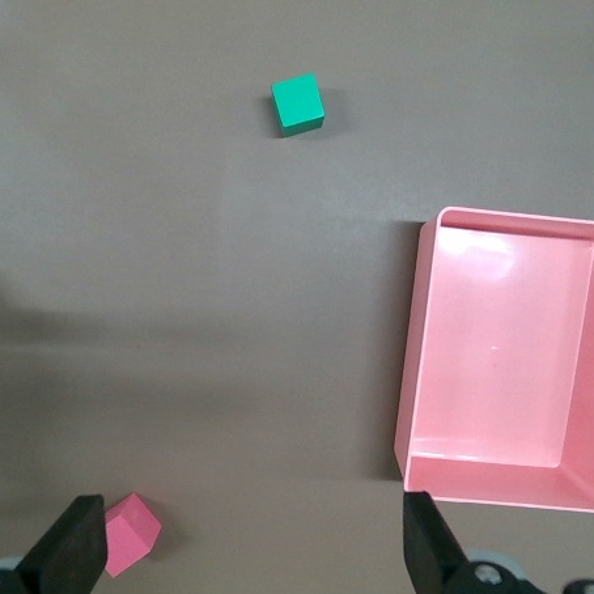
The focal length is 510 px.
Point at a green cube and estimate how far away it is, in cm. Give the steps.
Position in the image: (298, 101)
Edge pixels: (291, 79), (305, 131)
Apparent span = √((305 - 291)² + (131 - 79)²) = 54 px
Actual span ≈ 5.7 cm
Distance = focal length × actual span / apparent span = 510 × 5.7 / 54 = 53.8 cm
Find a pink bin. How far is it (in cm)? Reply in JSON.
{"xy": [530, 308], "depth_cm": 63.8}
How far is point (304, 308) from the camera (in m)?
0.64
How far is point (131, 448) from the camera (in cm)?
65.7
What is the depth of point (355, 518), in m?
0.67
